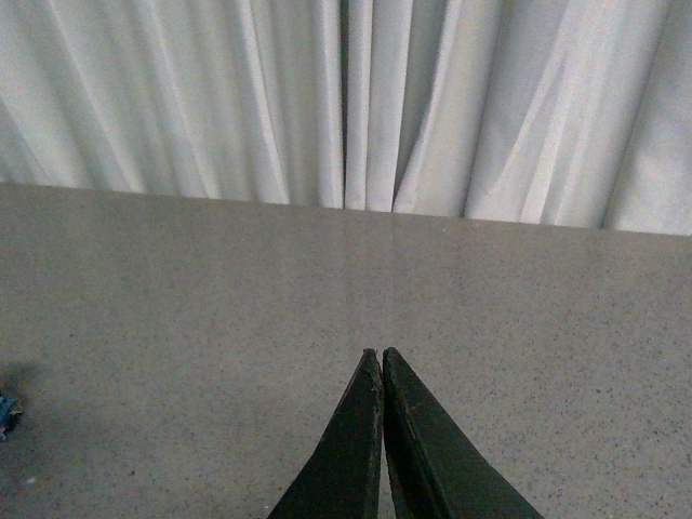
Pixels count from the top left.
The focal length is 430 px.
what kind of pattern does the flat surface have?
it's covered in small speckles.
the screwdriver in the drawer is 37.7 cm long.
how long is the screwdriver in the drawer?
it's 37.7 cm long.
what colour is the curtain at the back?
the curtain is white.
Find the depth of the point at (451,60). Give it in cm.
49.3 cm.
How far does the point at (135,498) lie from the point of view of this shot in cm?
29.1 cm.
Pick the farther one: the point at (121,38) or the small bluish-green scrap at (8,413).
The point at (121,38).
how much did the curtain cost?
can't tell from the photo
How much distance lies between the point at (81,228) and the small bluish-green scrap at (8,413), point to point in cm?
35.0 cm.
